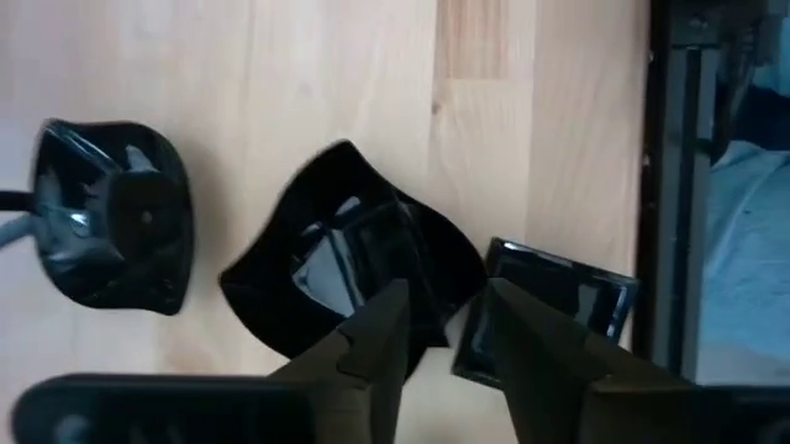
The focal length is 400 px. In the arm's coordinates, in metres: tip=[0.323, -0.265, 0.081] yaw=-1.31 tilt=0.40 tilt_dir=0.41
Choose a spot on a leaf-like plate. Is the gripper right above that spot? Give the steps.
Leaf-like plate: at (346, 267)
Going straight down, the gripper lands at: (432, 278)
Gap right in the picture ≈ -0.038 m
Gap up in the picture ≈ 0.004 m
Picture right, in the arm's axes = (cos(yaw), sin(yaw)) = (cos(-1.31), sin(-1.31)) = (0.258, -0.966)
Picture up, in the arm's axes = (-sin(yaw), cos(yaw)) = (0.966, 0.258)
Move = gap right × picture right + gap up × picture up = -0.038 × (0.258, -0.966) + 0.004 × (0.966, 0.258) = (-0.006, 0.038) m
New position = tip + move = (0.323, -0.265) + (-0.006, 0.038) = (0.317, -0.227) m
Distance to move = √((-0.006)² + 0.038²) = 0.038 m
Lined up (within 0.02 m)? 0.038 ≥ 0.02, so no
